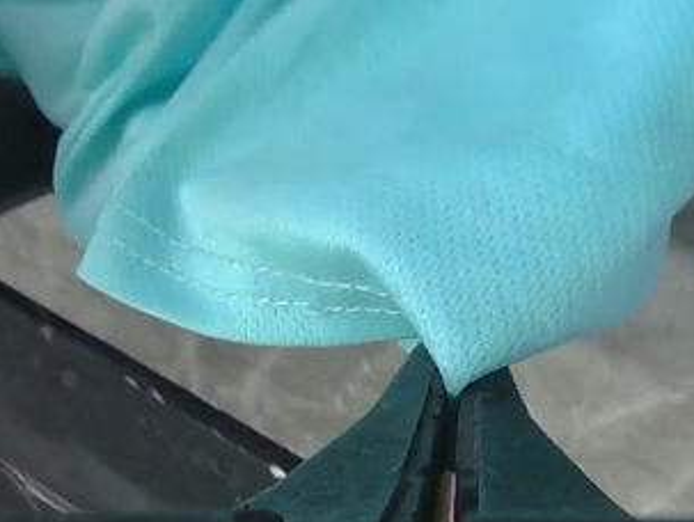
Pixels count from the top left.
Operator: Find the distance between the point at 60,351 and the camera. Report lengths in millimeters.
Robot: 328mm.
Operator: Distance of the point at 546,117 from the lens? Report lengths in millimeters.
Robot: 140mm.
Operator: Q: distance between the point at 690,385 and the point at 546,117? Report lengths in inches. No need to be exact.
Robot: 4in.
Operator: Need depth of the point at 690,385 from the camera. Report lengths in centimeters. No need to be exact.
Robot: 20cm.
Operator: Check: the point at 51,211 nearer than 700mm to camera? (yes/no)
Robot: Yes.
